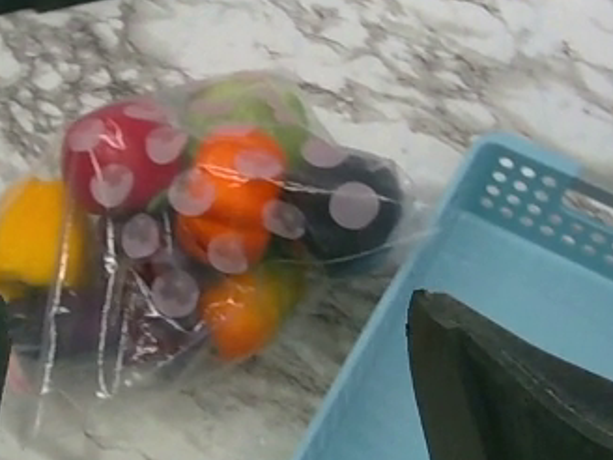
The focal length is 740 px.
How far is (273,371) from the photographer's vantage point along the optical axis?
0.491 metres

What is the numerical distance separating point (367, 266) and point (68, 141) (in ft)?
0.636

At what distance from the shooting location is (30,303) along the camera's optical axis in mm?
442

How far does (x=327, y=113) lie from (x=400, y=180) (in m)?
0.190

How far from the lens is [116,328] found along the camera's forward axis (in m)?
0.403

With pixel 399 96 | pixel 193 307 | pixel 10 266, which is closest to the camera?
pixel 193 307

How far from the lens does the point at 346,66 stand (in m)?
0.620

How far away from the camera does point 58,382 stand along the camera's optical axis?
479 millimetres

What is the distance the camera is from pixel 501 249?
1.763 feet

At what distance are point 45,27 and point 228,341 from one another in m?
0.373

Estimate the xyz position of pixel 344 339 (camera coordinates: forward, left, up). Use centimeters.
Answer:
(50.4, -2.5, -7.4)

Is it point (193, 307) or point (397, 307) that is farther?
point (397, 307)

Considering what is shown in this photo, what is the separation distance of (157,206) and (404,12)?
13.70 inches

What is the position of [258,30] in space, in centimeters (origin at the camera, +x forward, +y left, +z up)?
(63.7, 4.2, 17.4)

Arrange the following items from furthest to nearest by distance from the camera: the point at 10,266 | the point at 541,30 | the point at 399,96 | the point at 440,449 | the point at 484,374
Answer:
the point at 541,30 → the point at 399,96 → the point at 10,266 → the point at 440,449 → the point at 484,374

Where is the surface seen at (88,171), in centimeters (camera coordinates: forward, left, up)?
(42.2, 12.9, 3.5)

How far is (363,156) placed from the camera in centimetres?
42.0

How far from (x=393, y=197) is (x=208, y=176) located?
10.2cm

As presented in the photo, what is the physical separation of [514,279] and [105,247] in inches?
11.24

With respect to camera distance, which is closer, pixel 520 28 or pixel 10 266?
pixel 10 266

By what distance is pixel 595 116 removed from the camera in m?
0.602

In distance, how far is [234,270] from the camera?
40.6 centimetres

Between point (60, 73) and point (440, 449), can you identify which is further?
point (60, 73)
